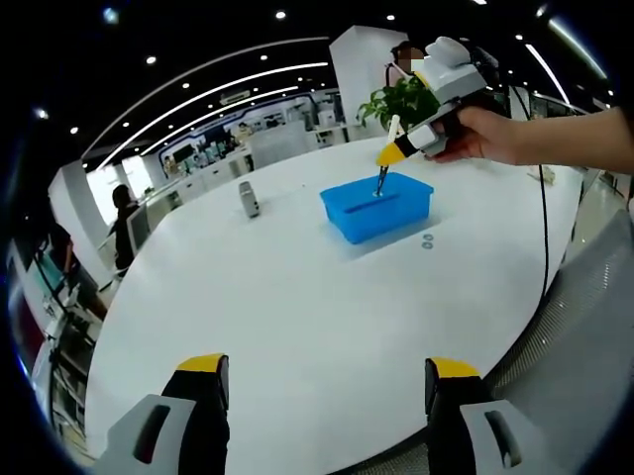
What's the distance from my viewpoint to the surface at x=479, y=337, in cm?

Approximately 15.6 centimetres.

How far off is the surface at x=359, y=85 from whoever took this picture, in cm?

Approximately 250.5 centimetres.

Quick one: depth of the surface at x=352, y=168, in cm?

Approximately 62.9 centimetres.

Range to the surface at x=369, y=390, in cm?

Approximately 15.1 centimetres.

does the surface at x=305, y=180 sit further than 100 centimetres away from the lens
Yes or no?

No.

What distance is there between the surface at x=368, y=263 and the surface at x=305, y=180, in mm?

Approximately 440 millimetres.

